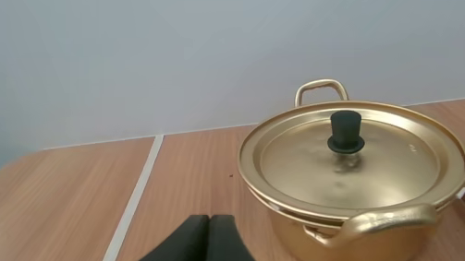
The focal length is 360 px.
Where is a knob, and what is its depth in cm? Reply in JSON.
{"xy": [345, 140], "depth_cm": 27.1}
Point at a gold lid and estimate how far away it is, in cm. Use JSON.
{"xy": [412, 161], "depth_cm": 26.0}
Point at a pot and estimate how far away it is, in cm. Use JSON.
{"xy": [357, 178], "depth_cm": 24.9}
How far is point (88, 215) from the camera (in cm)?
37.2
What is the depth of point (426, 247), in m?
0.280
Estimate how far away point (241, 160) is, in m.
0.289
